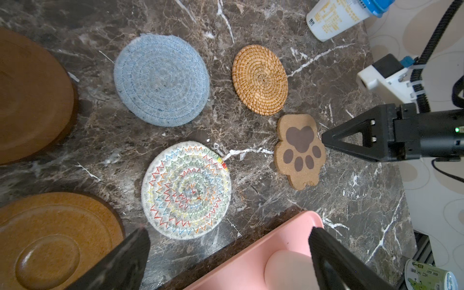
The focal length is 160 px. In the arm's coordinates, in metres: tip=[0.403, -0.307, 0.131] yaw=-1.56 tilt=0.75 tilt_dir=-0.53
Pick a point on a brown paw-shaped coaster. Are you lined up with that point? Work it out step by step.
Brown paw-shaped coaster: at (300, 150)
Where the gripper would land if lowered vertically: (190, 204)
Offset right in the picture ≈ 0.186 m
Offset up in the picture ≈ 0.069 m
Picture right, in the arm's axes = (cos(yaw), sin(yaw)) = (cos(-1.56), sin(-1.56)) = (0.011, -1.000)
Picture up, in the arm's axes = (-sin(yaw), cos(yaw)) = (1.000, 0.011)
Move = offset right × picture right + offset up × picture up = 0.186 × (0.011, -1.000) + 0.069 × (1.000, 0.011) = (0.071, -0.185) m
Target = tip + move = (0.403, -0.307) + (0.071, -0.185) = (0.474, -0.492) m
Distance to move = √(0.071² + (-0.185)²) = 0.198 m
Lined up (within 0.02 m)? 0.198 ≥ 0.02, so no
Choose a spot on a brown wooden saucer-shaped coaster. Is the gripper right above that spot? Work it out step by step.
Brown wooden saucer-shaped coaster: at (258, 71)
Where the gripper would land if lowered vertically: (190, 204)
Offset right in the picture ≈ 0.099 m
Offset up in the picture ≈ 0.181 m
Picture right, in the arm's axes = (cos(yaw), sin(yaw)) = (cos(-1.56), sin(-1.56)) = (0.011, -1.000)
Picture up, in the arm's axes = (-sin(yaw), cos(yaw)) = (1.000, 0.011)
Move = offset right × picture right + offset up × picture up = 0.099 × (0.011, -1.000) + 0.181 × (1.000, 0.011) = (0.182, -0.097) m
Target = tip + move = (0.403, -0.307) + (0.182, -0.097) = (0.585, -0.404) m
Distance to move = √(0.182² + (-0.097)²) = 0.206 m
Lined up (within 0.02 m)? 0.206 ≥ 0.02, so no
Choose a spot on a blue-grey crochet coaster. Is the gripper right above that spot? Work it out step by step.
Blue-grey crochet coaster: at (162, 77)
Where the gripper would land if lowered vertically: (190, 204)
Offset right in the picture ≈ -0.040 m
Offset up in the picture ≈ 0.137 m
Picture right, in the arm's axes = (cos(yaw), sin(yaw)) = (cos(-1.56), sin(-1.56)) = (0.011, -1.000)
Picture up, in the arm's axes = (-sin(yaw), cos(yaw)) = (1.000, 0.011)
Move = offset right × picture right + offset up × picture up = -0.040 × (0.011, -1.000) + 0.137 × (1.000, 0.011) = (0.137, 0.042) m
Target = tip + move = (0.403, -0.307) + (0.137, 0.042) = (0.540, -0.265) m
Distance to move = √(0.137² + 0.042²) = 0.143 m
Lined up (within 0.02 m)? 0.143 ≥ 0.02, so no
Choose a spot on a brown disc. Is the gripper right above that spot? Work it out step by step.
Brown disc: at (47, 94)
Where the gripper would land if lowered vertically: (190, 204)
Offset right in the picture ≈ -0.132 m
Offset up in the picture ≈ 0.099 m
Picture right, in the arm's axes = (cos(yaw), sin(yaw)) = (cos(-1.56), sin(-1.56)) = (0.011, -1.000)
Picture up, in the arm's axes = (-sin(yaw), cos(yaw)) = (1.000, 0.011)
Move = offset right × picture right + offset up × picture up = -0.132 × (0.011, -1.000) + 0.099 × (1.000, 0.011) = (0.098, 0.133) m
Target = tip + move = (0.403, -0.307) + (0.098, 0.133) = (0.501, -0.174) m
Distance to move = √(0.098² + 0.133²) = 0.165 m
Lined up (within 0.02 m)? 0.165 ≥ 0.02, so no
